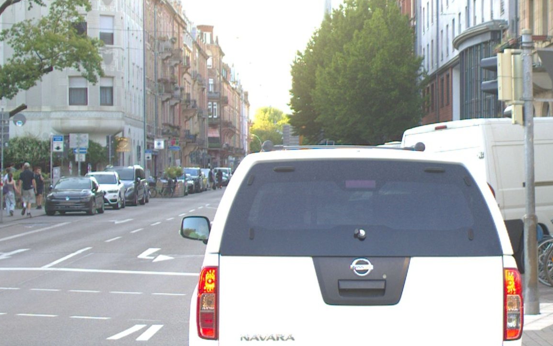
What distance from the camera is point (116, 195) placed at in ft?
212

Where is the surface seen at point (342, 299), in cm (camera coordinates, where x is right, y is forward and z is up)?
(33, 826, -63)

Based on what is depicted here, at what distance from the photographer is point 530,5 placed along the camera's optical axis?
63.0m

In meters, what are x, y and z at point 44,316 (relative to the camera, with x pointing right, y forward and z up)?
(-2.65, 18.86, -1.63)

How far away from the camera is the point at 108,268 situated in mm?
27791

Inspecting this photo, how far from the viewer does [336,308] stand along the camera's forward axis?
27.1ft

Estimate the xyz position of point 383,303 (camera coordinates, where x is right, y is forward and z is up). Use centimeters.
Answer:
(54, 830, -66)

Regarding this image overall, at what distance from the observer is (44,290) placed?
75.2ft

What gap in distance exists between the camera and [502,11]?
2893 inches

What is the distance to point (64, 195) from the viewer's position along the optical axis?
6188cm

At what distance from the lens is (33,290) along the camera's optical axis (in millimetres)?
22918

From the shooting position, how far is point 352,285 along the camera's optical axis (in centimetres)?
827
